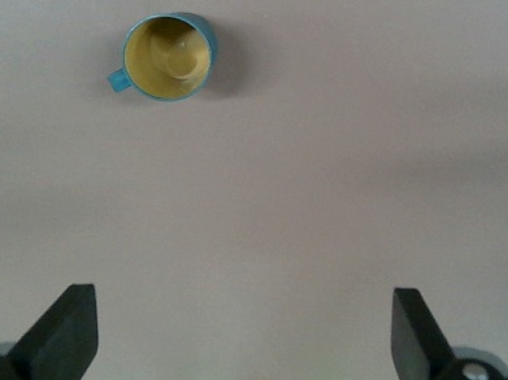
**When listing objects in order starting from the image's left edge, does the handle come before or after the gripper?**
before

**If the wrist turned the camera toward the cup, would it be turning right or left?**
left

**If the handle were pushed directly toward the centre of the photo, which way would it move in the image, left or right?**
right

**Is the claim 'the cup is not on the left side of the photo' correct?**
no

